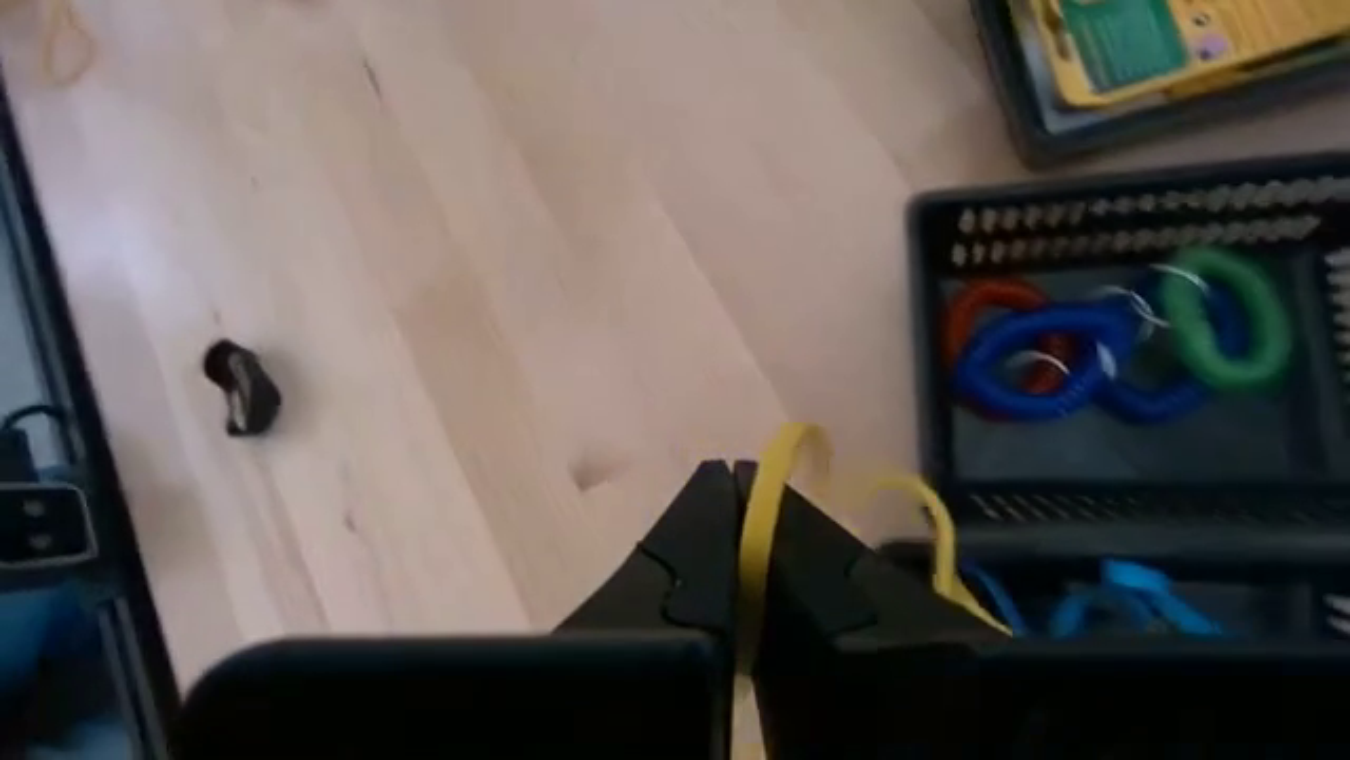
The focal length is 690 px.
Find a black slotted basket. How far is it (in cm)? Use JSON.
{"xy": [1230, 503], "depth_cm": 22.1}
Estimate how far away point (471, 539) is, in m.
0.312
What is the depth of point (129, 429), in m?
0.377
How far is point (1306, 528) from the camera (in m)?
0.191
